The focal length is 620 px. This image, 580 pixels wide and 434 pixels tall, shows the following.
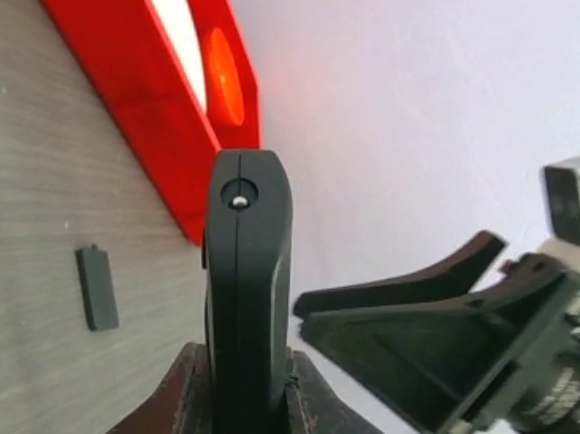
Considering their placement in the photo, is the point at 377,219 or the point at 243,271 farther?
the point at 377,219

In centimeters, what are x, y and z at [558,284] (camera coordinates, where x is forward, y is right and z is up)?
(27.4, 11.7, -3.0)

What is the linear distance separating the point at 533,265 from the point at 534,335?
0.03m

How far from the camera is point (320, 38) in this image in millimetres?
824

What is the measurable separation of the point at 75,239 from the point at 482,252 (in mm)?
259

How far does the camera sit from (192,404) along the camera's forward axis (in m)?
0.10

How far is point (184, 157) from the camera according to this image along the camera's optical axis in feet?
1.80

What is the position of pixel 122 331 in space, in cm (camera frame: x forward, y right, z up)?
(45.2, -12.4, -8.5)

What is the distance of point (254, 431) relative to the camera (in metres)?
0.10

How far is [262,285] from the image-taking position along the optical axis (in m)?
0.09

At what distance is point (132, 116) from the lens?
516mm

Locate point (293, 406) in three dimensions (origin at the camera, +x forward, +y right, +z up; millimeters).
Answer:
(100, 1, -31)

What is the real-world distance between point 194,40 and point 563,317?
1.635ft

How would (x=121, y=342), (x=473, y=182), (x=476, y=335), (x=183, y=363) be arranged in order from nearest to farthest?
1. (x=183, y=363)
2. (x=476, y=335)
3. (x=121, y=342)
4. (x=473, y=182)

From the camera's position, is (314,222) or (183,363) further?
(314,222)

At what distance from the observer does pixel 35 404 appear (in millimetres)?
324

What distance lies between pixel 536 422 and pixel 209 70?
0.52 m

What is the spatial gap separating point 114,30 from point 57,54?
1.77 inches

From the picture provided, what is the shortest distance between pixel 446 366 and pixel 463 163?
0.54 m

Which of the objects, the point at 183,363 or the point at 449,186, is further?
the point at 449,186

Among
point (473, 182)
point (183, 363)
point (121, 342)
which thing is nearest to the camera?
point (183, 363)

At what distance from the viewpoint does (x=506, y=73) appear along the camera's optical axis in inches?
30.93

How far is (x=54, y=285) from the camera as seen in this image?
375mm
